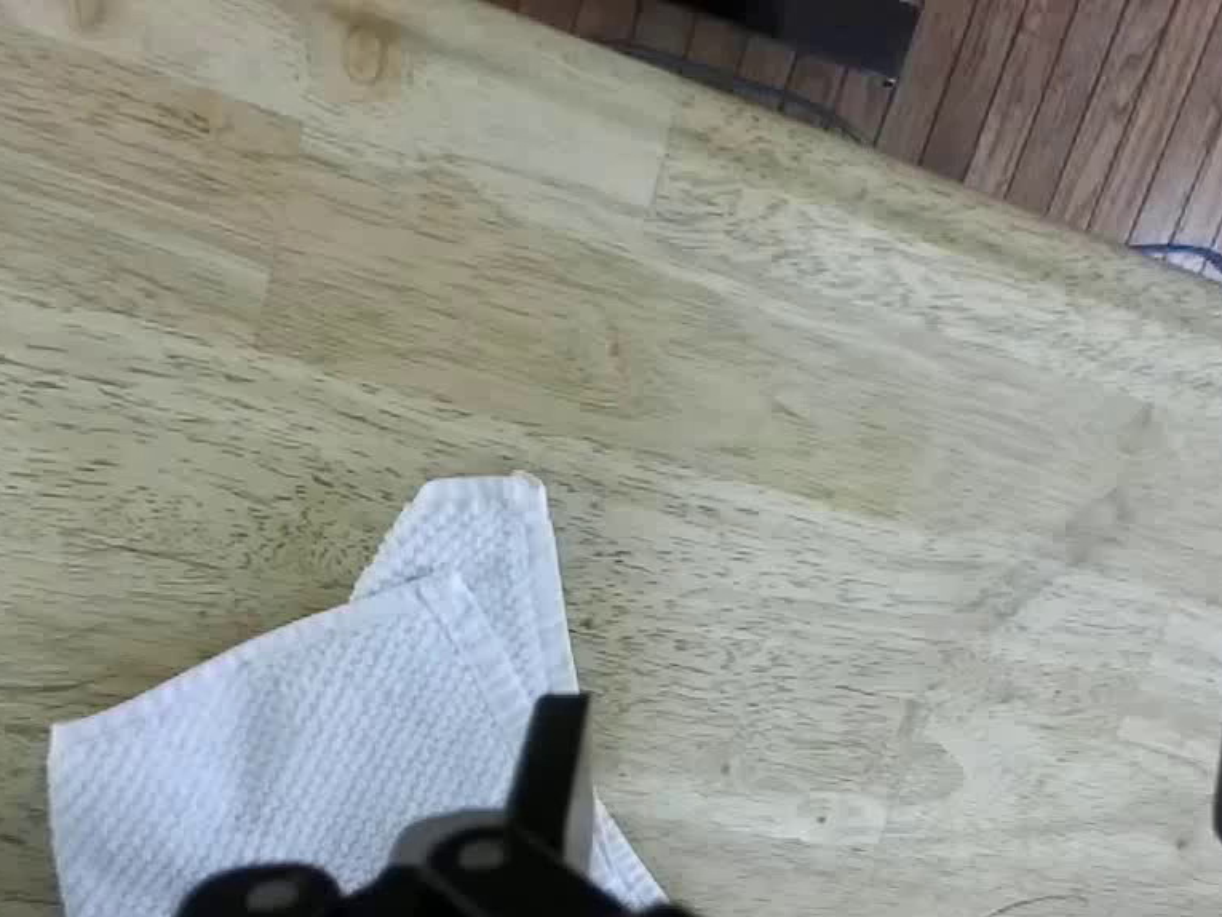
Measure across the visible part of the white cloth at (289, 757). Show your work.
Actual size ≈ 17.7 cm
Endpoints: (64, 904), (559, 583)
Size in the image = √((559 − 64)² + (904 − 583)²) = 590 px
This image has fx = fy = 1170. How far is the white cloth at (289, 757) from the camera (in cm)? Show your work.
Distance from the camera = focal length × actual size ÷ size in the image = 1170 × 17.7 ÷ 590 = 35.1 cm
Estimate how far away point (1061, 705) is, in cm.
44.9
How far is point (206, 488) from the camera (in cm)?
34.6
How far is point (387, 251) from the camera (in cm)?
33.7
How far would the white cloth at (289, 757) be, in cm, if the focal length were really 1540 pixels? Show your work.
Distance from the camera = focal length × actual size ÷ size in the image = 1540 × 17.7 ÷ 590 = 46.2 cm
